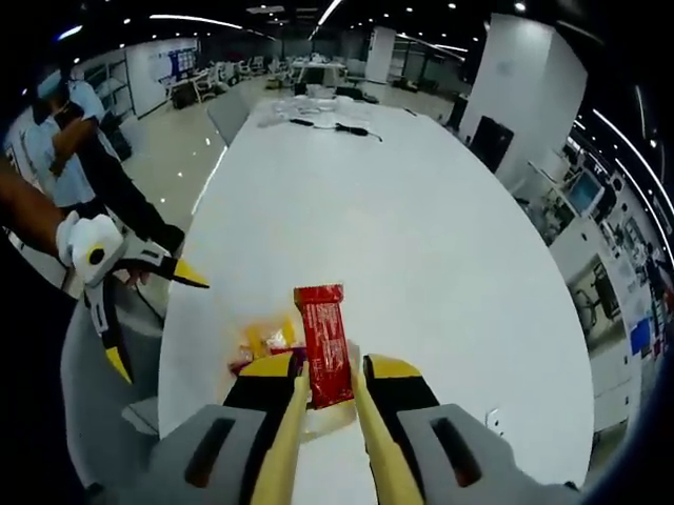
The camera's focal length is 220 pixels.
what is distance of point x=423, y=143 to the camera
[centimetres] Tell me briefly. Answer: Maybe 87.4 centimetres.
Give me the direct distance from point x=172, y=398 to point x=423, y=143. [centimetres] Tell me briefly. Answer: It comes to 120.7 centimetres.
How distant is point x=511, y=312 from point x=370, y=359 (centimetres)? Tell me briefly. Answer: Straight line: 51.3 centimetres.
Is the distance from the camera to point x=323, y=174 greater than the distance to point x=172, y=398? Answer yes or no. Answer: yes
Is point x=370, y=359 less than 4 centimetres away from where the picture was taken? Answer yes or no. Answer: no
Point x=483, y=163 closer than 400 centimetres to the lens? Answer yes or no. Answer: yes
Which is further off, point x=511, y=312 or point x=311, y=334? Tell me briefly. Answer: The more distant is point x=511, y=312.
